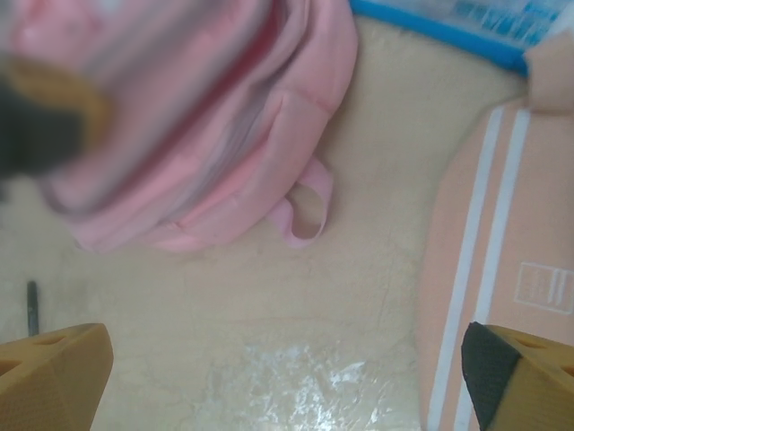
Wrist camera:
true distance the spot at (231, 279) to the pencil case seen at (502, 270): 20.2 cm
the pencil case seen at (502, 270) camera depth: 20.0 cm
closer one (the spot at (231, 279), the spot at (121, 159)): The spot at (121, 159)
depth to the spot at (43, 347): 7.6 cm
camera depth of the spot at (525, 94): 21.9 cm
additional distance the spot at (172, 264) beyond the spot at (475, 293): 13.3 cm
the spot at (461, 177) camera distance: 21.6 cm
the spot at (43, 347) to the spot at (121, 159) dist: 17.5 cm
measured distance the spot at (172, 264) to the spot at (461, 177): 26.0 cm
